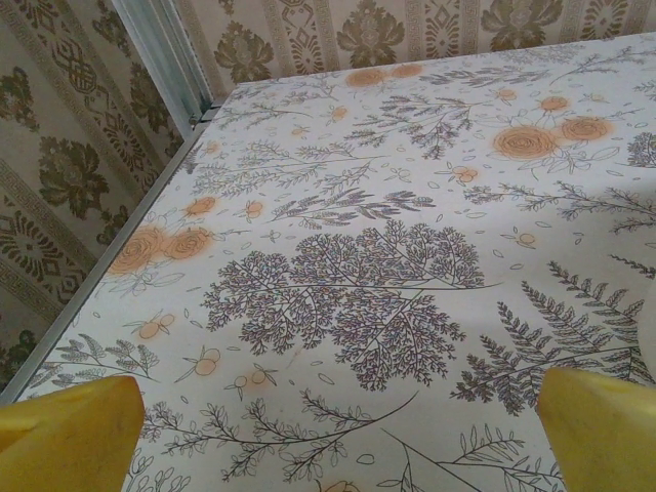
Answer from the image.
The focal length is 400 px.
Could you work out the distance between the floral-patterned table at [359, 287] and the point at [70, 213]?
Around 10.5 in
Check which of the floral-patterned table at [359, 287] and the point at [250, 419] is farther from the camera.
The floral-patterned table at [359, 287]
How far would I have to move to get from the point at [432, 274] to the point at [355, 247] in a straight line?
Around 1.9 in
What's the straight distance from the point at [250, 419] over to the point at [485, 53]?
Around 14.8 in
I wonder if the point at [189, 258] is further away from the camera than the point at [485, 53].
No
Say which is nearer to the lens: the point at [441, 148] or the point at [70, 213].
The point at [441, 148]
